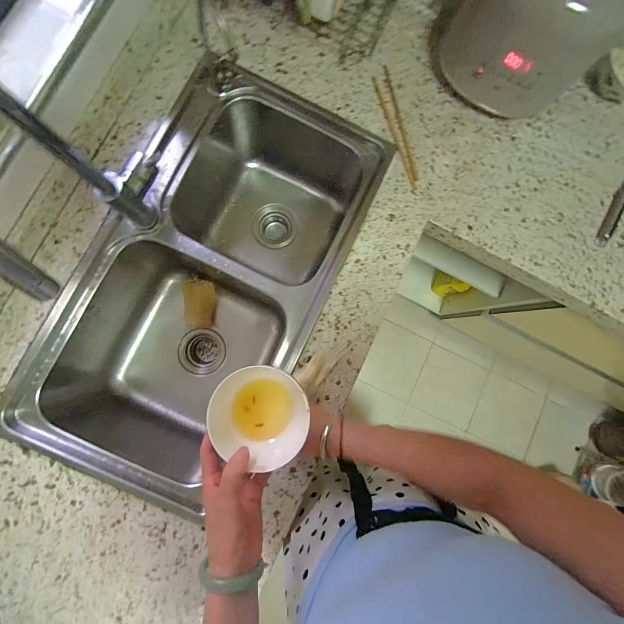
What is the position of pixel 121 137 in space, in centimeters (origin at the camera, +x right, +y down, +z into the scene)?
(-33.7, -30.8, 52.4)

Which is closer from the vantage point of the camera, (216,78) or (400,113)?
(216,78)

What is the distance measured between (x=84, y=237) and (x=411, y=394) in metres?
1.24

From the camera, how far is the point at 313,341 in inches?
20.63

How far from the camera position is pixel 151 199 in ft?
1.69

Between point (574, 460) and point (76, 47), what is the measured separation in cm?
214.6

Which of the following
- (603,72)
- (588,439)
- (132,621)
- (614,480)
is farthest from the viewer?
(588,439)

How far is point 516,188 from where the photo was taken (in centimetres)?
58.1

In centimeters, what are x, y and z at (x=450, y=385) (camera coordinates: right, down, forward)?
(61.7, 32.8, 132.2)

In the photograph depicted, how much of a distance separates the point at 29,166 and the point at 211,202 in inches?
11.34

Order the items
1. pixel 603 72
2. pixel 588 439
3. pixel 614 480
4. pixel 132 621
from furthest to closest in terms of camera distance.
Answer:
1. pixel 588 439
2. pixel 614 480
3. pixel 603 72
4. pixel 132 621

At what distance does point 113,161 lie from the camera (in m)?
0.51

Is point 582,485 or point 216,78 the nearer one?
point 216,78

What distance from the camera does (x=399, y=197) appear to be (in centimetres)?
55.9

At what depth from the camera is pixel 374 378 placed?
134.0 cm

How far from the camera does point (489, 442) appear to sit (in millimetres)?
1288

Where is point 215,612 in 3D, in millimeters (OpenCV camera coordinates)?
(-93, 289, 286)

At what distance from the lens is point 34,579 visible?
0.46 meters

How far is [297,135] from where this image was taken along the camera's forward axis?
709 mm

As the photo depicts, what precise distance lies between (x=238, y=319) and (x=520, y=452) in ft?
4.35

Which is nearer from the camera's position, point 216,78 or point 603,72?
point 216,78

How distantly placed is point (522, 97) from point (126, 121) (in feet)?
2.35

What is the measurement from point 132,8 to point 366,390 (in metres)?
1.25
